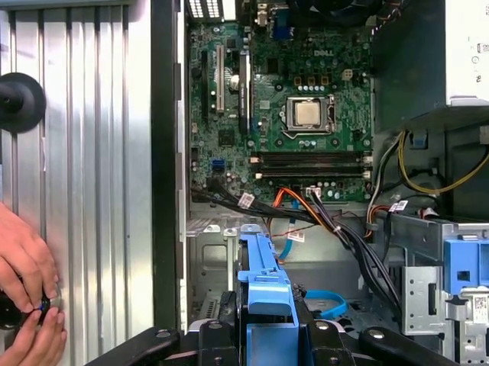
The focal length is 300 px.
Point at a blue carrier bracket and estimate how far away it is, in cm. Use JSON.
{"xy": [272, 342], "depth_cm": 12.2}
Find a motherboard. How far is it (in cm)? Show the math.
Pixel: (280, 97)
Endpoints: (278, 187), (282, 29)
Apparent size = √((282 - 278)² + (187 - 29)²) = 158 px
Physical size ≈ 20.9 cm
Depth = focal length · physical size / apparent size = 300 · 20.9 / 158 = 39.7 cm
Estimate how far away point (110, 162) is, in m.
0.427
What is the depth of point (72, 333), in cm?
43.0
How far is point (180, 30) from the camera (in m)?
0.257
